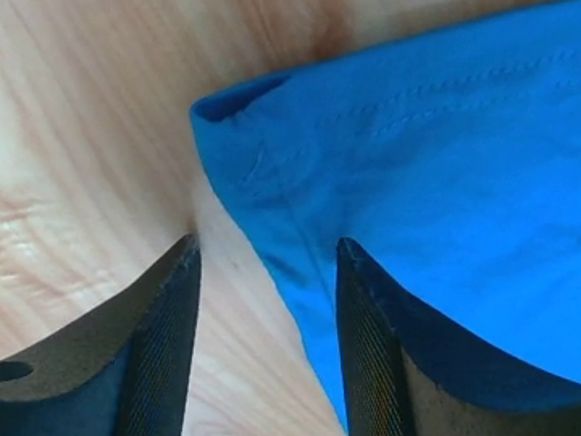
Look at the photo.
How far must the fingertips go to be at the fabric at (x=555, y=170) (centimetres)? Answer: 7.2 centimetres
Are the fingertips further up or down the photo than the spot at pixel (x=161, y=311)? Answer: up
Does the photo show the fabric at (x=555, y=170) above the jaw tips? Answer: yes
